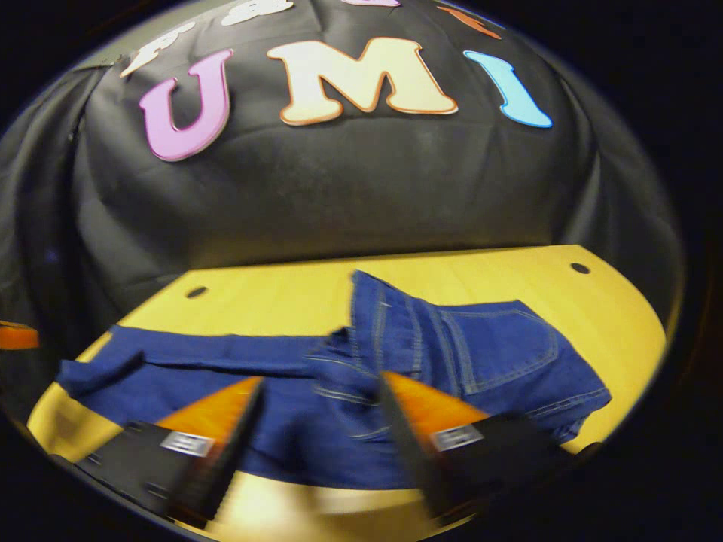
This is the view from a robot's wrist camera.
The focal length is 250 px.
Question: Determine the distance from pixel column 161, row 316 to pixel column 196, row 158. Answer in m. Round it.
Answer: 0.40

Question: Find the distance between pixel column 157, row 229 and the camera. Answer in m. Round it.
Answer: 0.46

Question: how far away is pixel column 389, row 208 from the camera in this shot
Answer in m. Round it.
Answer: 0.49

Question: Could you work out the distance between pixel column 157, row 229 and pixel column 222, row 178? Answer in m. Round it.
Answer: 0.27

Question: Camera-to-pixel column 297, row 280 range? Answer in m. Round it.
Answer: 0.49

Question: i need the depth for pixel column 443, row 241
Answer in m. Round it.
Answer: 0.53

